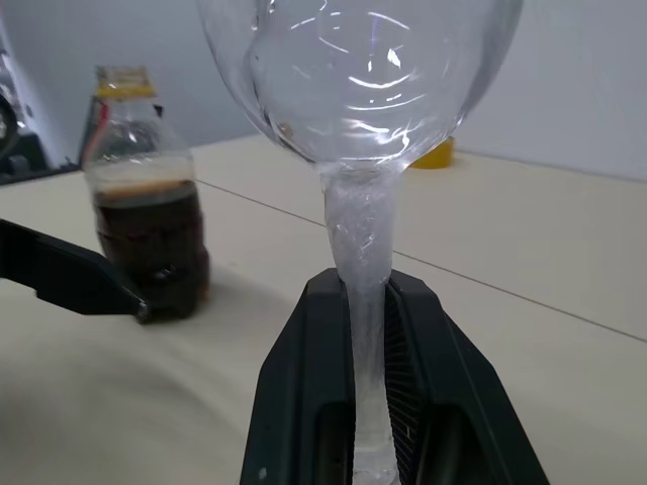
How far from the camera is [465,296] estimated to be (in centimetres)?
29.2

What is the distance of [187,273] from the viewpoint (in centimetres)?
26.8

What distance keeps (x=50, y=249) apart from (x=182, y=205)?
0.339 feet

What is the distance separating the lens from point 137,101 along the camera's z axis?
25.2cm

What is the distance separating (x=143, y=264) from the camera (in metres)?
0.25

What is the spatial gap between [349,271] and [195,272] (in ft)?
0.69

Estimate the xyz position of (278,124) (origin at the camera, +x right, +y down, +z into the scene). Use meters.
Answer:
(-0.011, -0.032, 0.101)

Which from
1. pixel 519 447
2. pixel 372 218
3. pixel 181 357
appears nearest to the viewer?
pixel 519 447

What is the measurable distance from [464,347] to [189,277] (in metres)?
0.23

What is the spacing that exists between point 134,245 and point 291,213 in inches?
8.24

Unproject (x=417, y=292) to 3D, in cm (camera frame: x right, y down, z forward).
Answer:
(1.9, 0.9, 8.1)

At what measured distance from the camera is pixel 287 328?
0.07m

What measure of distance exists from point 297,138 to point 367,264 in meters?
0.04

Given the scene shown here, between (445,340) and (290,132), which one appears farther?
(290,132)

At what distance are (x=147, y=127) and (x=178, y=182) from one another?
41 millimetres

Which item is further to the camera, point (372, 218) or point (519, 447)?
point (372, 218)

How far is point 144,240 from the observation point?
0.820ft

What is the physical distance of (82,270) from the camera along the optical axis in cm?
16.3

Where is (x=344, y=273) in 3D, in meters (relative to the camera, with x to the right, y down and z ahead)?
(0.005, 0.006, 0.086)

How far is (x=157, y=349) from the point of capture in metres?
0.25

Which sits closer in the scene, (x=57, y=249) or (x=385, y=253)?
(x=385, y=253)

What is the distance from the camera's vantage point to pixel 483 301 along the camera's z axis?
285 mm

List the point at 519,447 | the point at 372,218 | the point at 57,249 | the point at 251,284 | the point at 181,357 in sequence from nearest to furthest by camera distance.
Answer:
the point at 519,447 < the point at 372,218 < the point at 57,249 < the point at 181,357 < the point at 251,284
